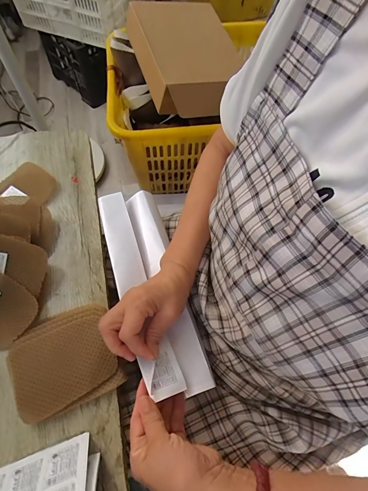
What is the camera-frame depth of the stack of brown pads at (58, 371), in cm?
36.8
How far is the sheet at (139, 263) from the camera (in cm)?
41.9
